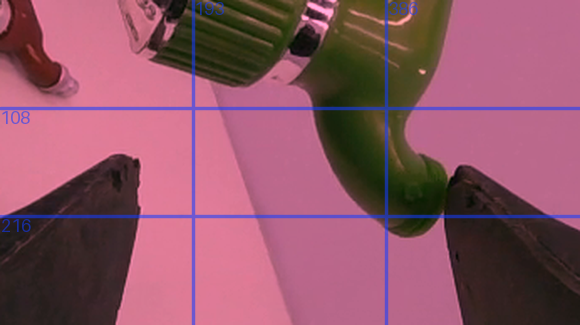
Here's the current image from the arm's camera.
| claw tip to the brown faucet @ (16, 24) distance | 34.3 cm |
